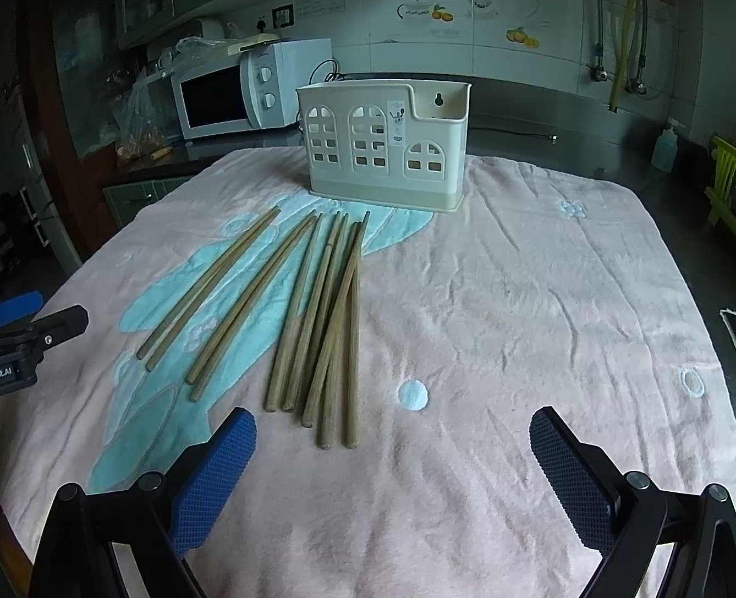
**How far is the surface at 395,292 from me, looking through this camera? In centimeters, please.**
26.8 centimetres

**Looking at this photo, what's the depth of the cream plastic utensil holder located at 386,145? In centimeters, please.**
33.8 centimetres

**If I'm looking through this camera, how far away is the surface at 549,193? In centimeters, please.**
40.0 centimetres

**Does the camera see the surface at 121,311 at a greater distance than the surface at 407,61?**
no

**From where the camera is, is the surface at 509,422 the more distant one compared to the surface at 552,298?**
no

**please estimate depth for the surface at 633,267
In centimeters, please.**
27.3 centimetres

